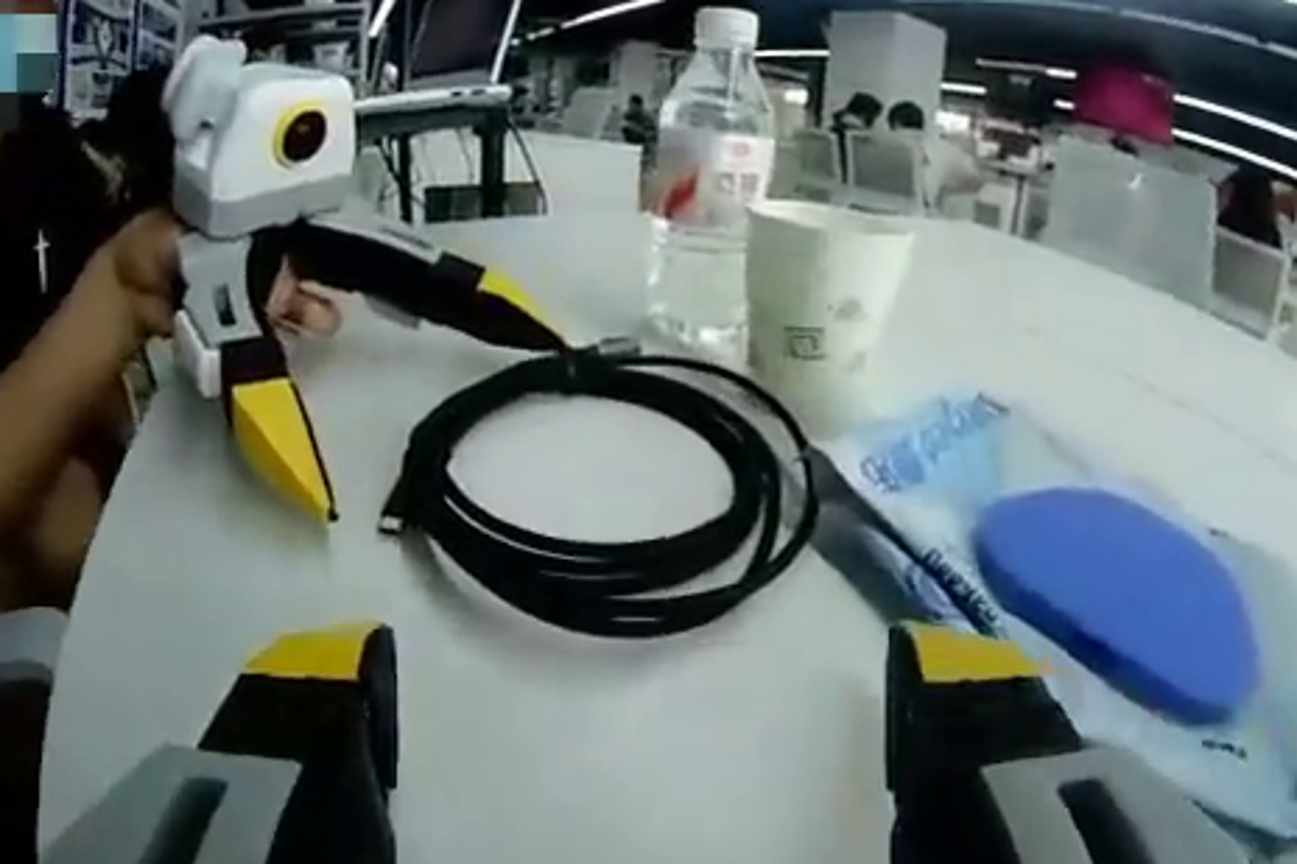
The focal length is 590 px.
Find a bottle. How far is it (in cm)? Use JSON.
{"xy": [716, 124], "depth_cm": 27.3}
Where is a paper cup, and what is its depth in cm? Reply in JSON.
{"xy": [828, 264], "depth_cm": 21.5}
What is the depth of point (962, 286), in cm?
51.2
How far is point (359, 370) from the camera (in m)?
0.270
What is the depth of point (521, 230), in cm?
57.4
